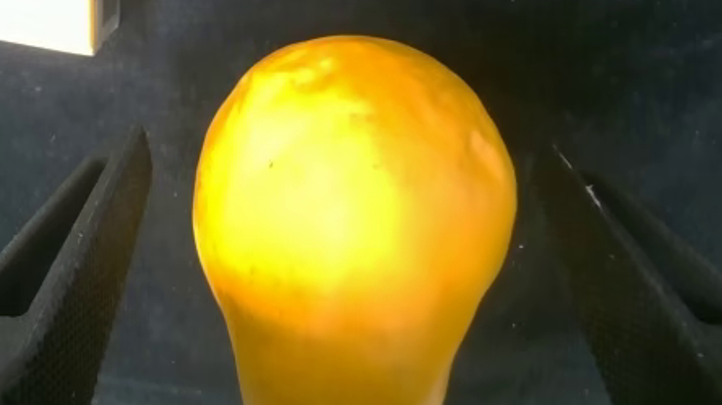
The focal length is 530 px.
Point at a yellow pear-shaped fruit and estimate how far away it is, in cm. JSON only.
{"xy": [356, 234], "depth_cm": 8.3}
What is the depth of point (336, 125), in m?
0.087
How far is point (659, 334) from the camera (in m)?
0.081
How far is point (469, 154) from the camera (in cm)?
9.3
